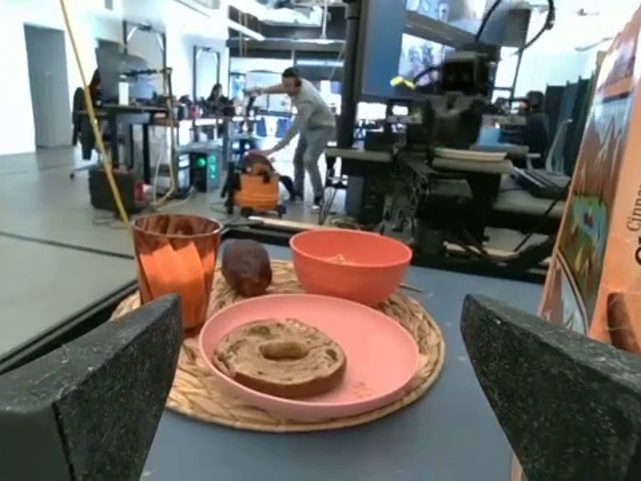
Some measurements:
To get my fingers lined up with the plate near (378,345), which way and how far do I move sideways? 79 millimetres right
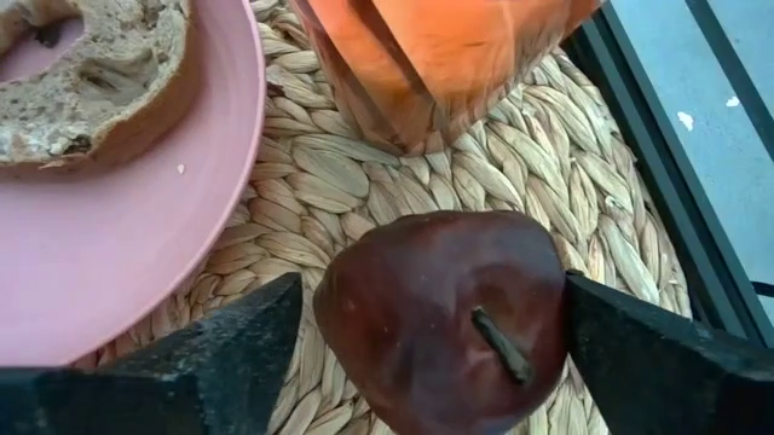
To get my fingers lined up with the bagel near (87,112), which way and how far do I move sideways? 114 millimetres left
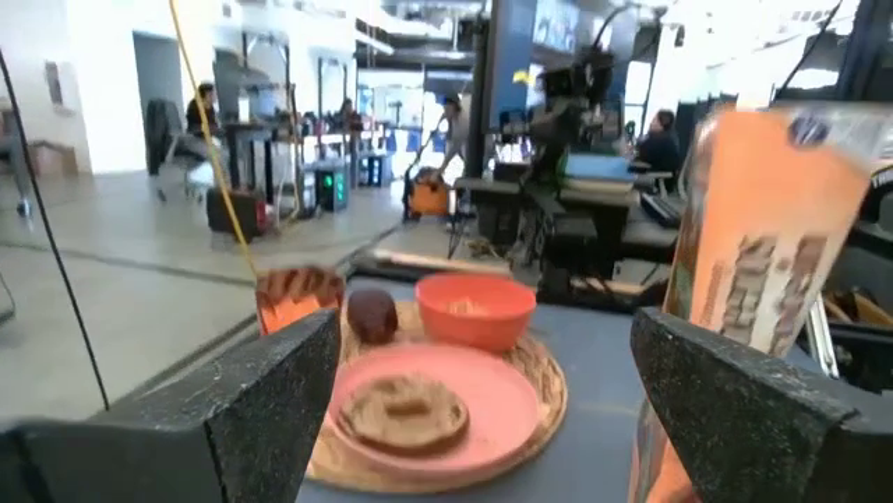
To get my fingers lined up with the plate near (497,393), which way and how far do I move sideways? 37 millimetres right
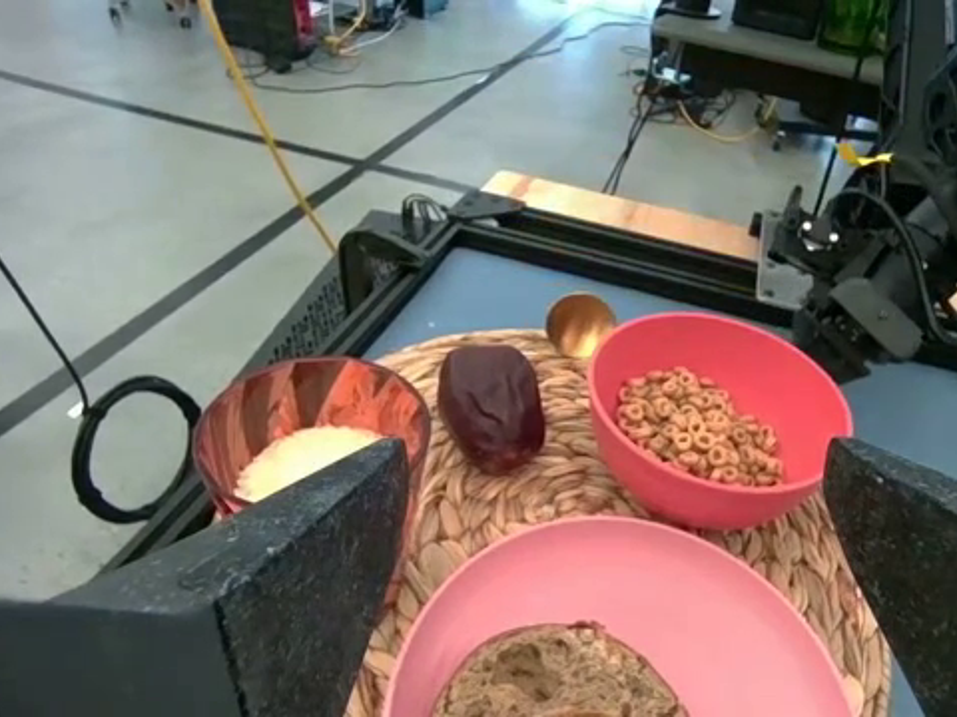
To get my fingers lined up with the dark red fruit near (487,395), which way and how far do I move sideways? 56 millimetres left
